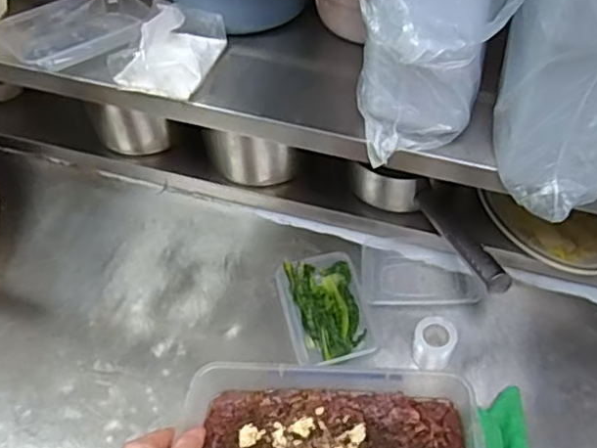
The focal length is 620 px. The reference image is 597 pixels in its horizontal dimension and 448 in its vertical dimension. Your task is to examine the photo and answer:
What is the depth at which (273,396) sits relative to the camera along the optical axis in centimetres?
70.6

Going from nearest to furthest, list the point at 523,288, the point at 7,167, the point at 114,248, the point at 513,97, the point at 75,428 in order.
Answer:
the point at 513,97, the point at 75,428, the point at 523,288, the point at 114,248, the point at 7,167

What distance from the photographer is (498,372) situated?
2.515 feet

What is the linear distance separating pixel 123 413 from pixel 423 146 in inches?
18.54

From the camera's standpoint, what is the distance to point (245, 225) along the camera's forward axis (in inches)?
36.96

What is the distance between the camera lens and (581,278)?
2.715 feet

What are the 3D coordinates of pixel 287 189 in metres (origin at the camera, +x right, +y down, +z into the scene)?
(-0.013, -0.054, 0.956)

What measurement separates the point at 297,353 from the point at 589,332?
39.8cm

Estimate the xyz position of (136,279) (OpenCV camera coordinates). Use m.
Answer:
(-0.220, 0.076, 0.887)

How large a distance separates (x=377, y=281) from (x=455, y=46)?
0.409 m

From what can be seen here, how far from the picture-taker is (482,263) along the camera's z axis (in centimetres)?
70.4

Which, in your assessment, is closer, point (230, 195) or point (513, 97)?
point (513, 97)

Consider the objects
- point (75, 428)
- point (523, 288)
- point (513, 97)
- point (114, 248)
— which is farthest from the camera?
point (114, 248)

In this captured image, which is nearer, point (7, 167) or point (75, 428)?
point (75, 428)

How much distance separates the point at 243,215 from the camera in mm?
951

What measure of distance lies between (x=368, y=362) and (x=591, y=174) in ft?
1.200

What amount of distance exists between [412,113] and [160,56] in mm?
276

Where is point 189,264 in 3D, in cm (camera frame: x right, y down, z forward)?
(-15.0, 5.7, 89.3)

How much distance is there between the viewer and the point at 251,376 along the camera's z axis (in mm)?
697

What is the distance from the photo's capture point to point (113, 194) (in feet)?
3.260

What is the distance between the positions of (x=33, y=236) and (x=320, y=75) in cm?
50.2

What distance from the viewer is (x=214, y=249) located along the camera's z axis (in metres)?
0.907
